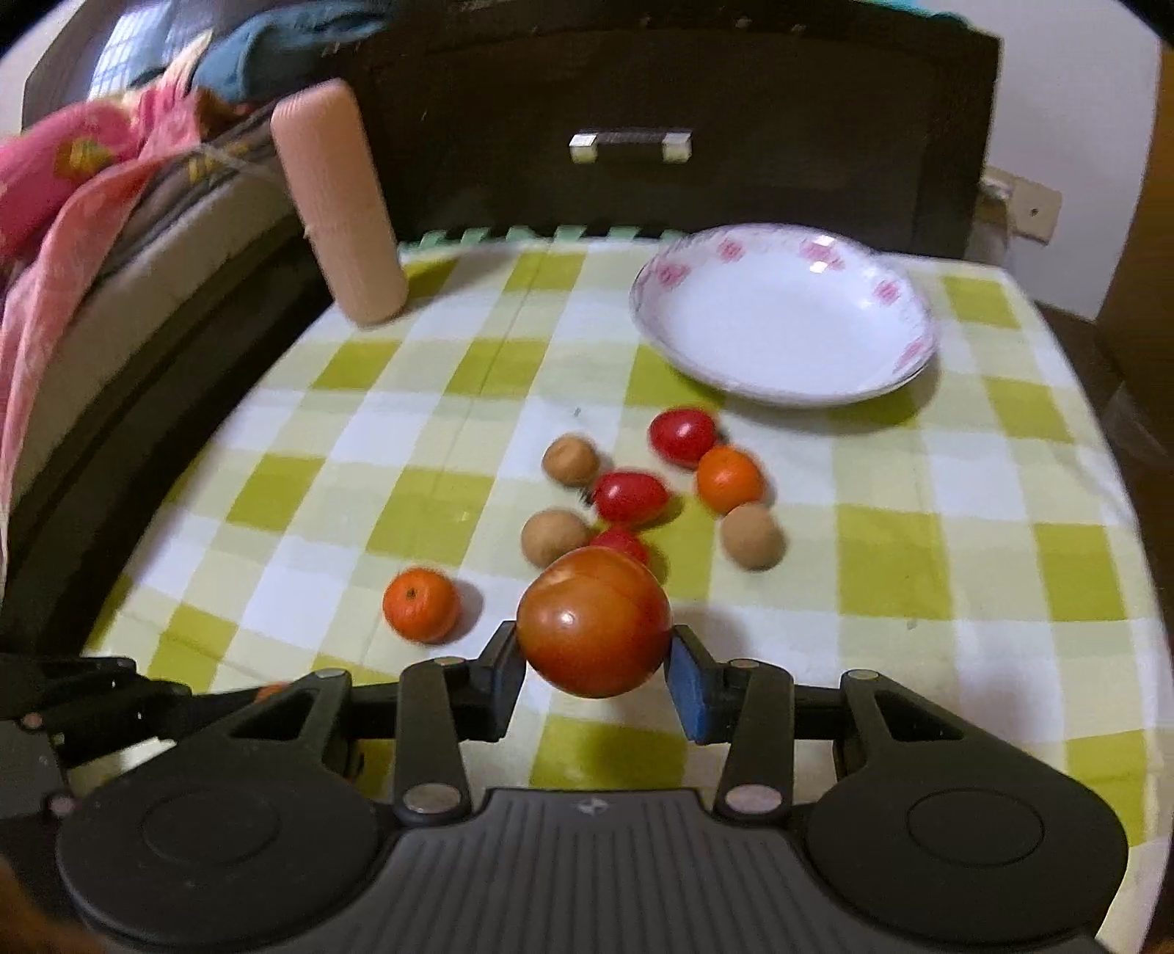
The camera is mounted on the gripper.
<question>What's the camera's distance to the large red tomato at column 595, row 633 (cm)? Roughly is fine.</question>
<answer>That's 13 cm.</answer>
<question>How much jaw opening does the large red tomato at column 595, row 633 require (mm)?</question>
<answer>Approximately 38 mm.</answer>
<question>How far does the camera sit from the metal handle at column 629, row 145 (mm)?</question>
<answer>I'd estimate 345 mm.</answer>
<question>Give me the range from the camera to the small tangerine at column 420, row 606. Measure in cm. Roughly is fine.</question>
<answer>21 cm or so.</answer>
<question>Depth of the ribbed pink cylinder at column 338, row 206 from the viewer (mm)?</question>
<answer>It's 297 mm away.</answer>
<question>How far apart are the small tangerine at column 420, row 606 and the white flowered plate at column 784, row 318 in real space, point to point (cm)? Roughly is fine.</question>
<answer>27 cm</answer>
